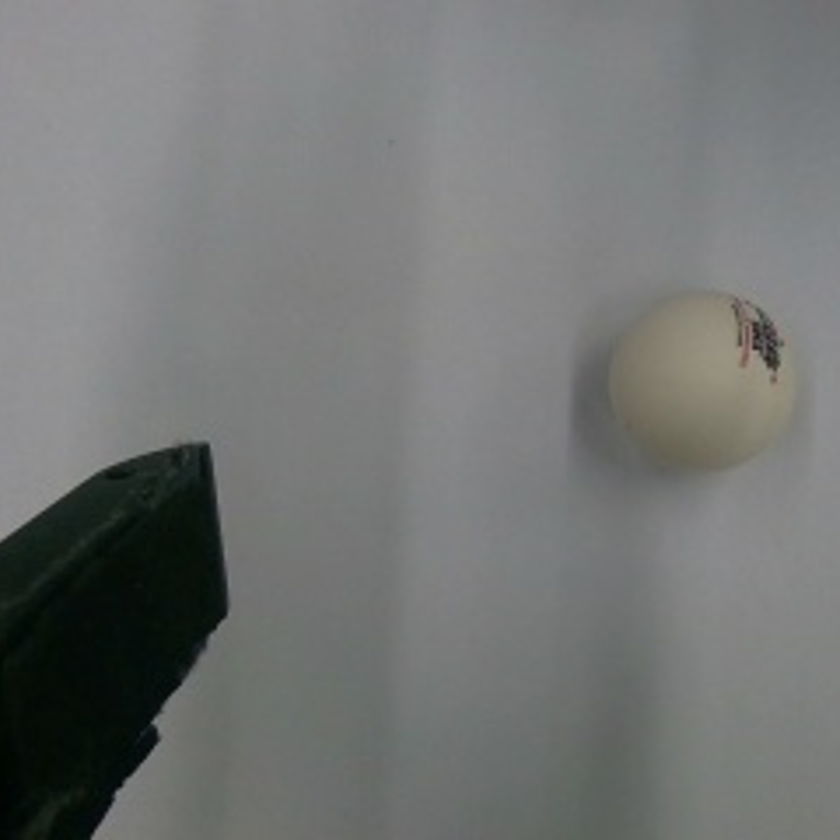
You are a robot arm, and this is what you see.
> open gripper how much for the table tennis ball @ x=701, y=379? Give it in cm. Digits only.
3.8
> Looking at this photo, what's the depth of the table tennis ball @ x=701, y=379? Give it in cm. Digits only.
15.5
